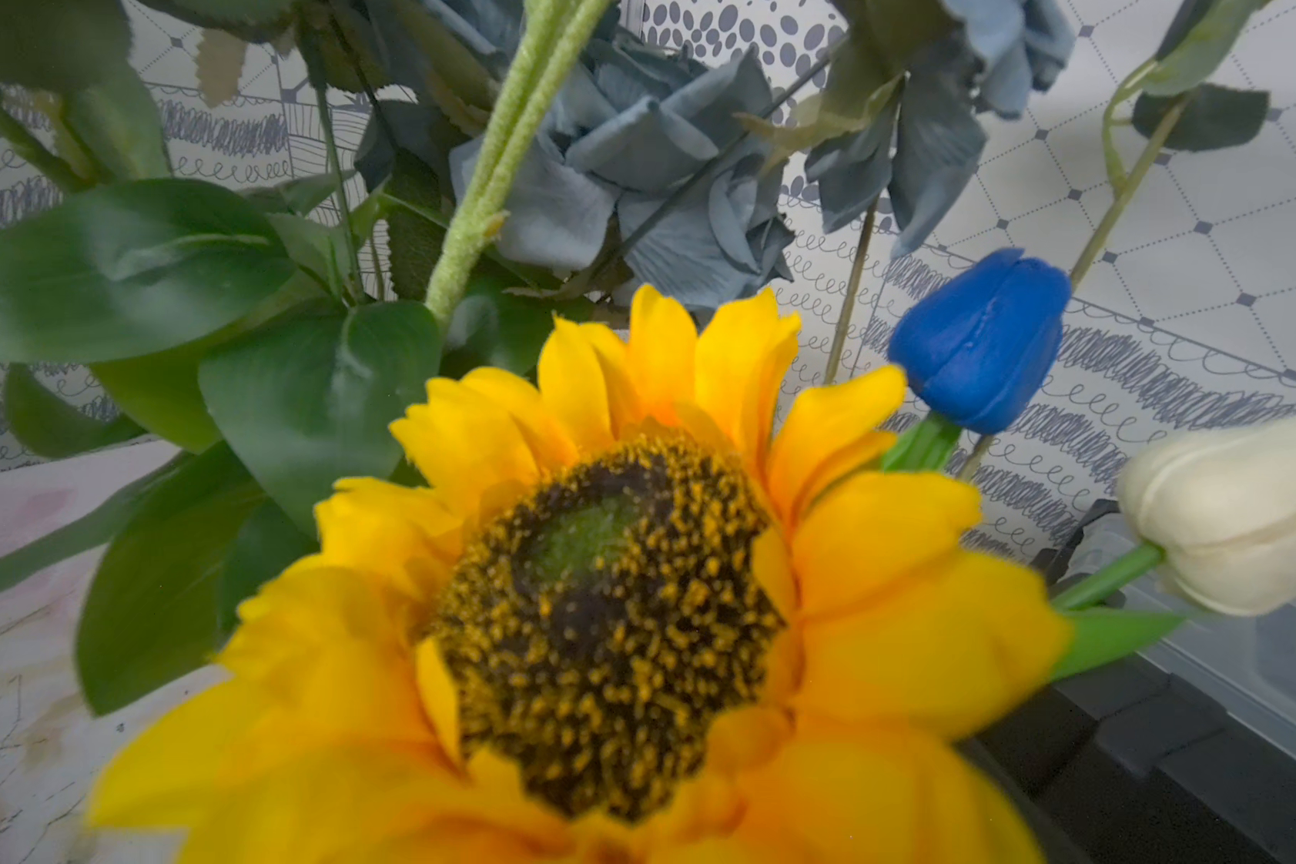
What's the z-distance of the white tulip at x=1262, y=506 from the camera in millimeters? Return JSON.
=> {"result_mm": 101}
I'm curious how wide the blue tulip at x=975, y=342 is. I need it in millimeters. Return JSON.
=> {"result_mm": 32}
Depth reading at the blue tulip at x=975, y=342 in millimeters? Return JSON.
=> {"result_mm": 119}
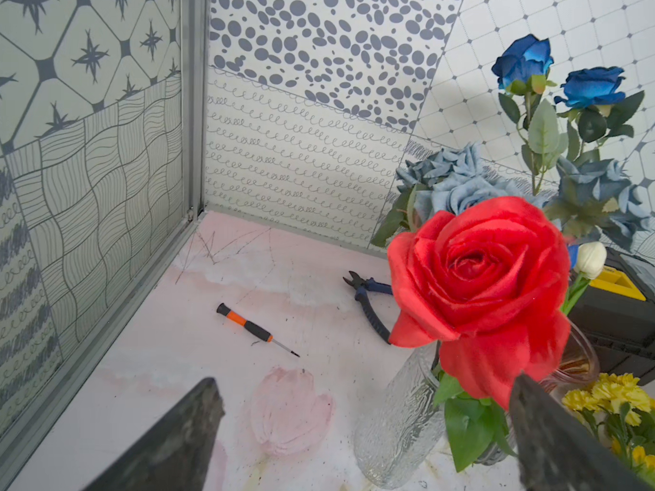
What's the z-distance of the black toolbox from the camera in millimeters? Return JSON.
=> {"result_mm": 565}
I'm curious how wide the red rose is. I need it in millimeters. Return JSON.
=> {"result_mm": 68}
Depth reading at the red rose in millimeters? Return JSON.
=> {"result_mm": 143}
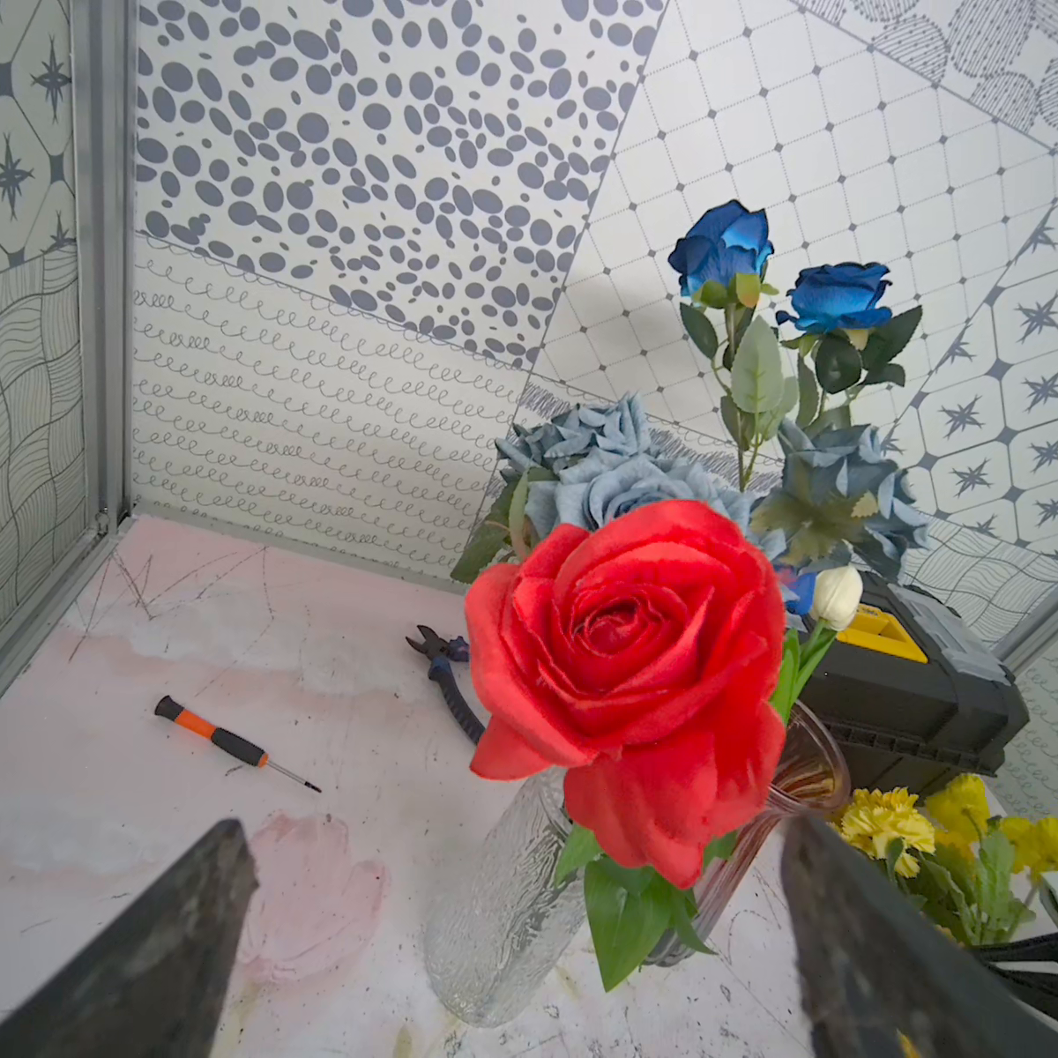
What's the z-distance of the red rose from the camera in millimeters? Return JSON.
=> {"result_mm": 141}
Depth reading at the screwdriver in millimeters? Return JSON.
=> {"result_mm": 471}
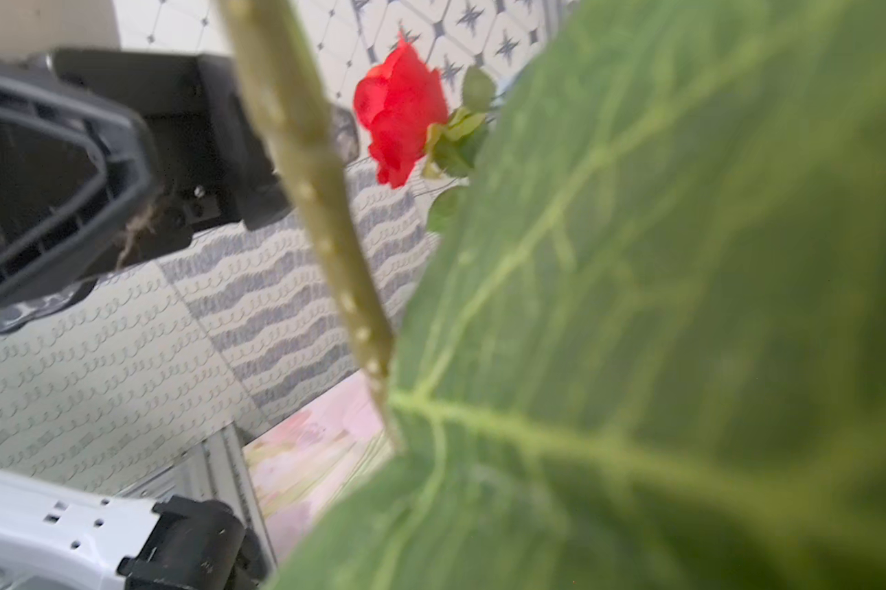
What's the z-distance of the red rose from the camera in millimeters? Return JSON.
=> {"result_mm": 289}
